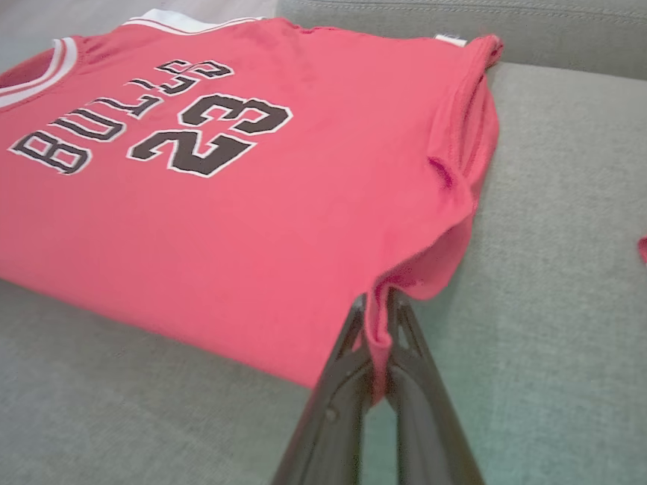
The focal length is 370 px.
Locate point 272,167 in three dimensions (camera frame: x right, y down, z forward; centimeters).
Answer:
(-2.8, -4.3, 22.1)

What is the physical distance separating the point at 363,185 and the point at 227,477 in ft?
0.495

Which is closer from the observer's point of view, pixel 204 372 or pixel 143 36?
pixel 204 372

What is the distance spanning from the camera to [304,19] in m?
0.453

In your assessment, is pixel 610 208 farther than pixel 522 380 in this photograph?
Yes

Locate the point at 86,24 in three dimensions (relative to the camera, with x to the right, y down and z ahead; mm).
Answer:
(-729, -676, 1277)

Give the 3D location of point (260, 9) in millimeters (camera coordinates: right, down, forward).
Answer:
(-175, -660, 1124)

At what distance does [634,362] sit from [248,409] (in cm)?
17.2

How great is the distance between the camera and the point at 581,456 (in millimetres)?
125

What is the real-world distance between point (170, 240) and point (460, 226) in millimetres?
143

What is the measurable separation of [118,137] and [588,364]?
0.983ft

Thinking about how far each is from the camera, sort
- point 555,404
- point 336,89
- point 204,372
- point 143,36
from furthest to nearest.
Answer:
point 143,36
point 336,89
point 204,372
point 555,404

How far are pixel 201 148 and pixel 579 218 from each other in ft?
0.727

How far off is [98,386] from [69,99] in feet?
0.743

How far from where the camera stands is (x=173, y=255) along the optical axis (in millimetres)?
192

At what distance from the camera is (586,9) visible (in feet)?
1.123

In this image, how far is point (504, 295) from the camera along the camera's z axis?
0.164 meters

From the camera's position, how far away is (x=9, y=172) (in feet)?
0.830

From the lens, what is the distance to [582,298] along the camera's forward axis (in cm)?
15.6

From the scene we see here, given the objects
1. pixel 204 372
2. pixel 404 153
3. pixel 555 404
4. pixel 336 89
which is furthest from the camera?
pixel 336 89

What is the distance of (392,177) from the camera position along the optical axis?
197 millimetres

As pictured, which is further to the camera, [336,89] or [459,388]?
[336,89]

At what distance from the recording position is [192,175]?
22.7 cm
